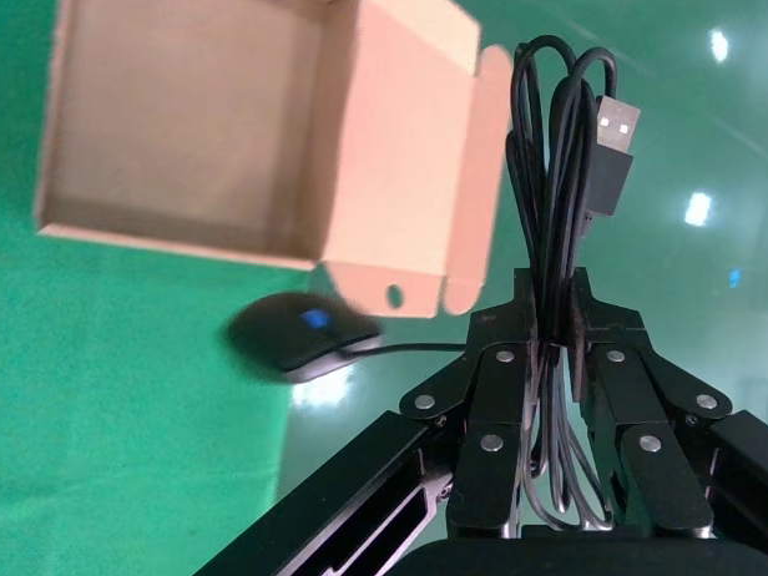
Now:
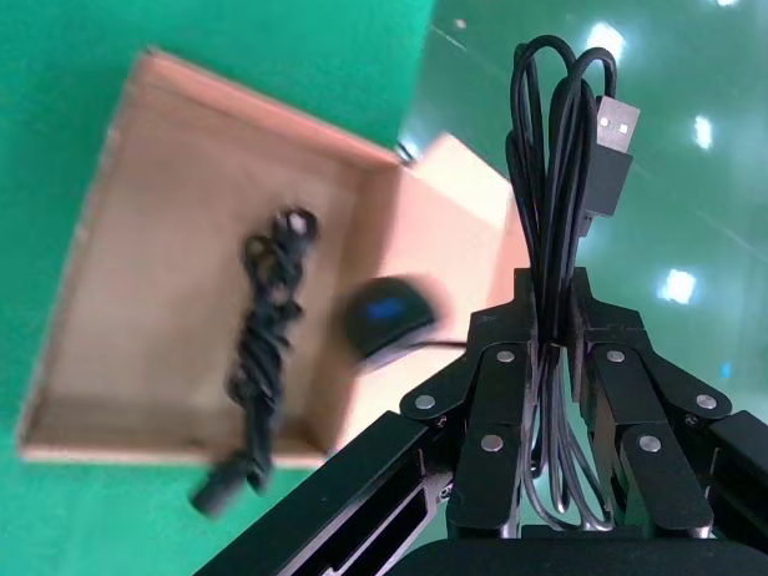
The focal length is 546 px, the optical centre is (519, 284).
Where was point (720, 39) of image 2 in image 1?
out of view
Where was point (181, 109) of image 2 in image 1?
out of view
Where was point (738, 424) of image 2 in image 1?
on the gripper
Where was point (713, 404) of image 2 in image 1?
on the gripper
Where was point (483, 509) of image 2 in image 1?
on the gripper
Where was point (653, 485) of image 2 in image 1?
on the gripper
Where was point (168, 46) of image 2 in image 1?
out of view
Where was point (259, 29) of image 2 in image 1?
out of view
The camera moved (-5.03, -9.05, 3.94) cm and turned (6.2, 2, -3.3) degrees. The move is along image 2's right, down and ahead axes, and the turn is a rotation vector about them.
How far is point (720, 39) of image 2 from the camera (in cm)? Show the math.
In image 1: out of view, so can't triangulate
Depth ≈ 196.8 cm
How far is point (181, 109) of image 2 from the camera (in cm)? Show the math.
In image 1: out of view, so can't triangulate
Depth ≈ 36.3 cm
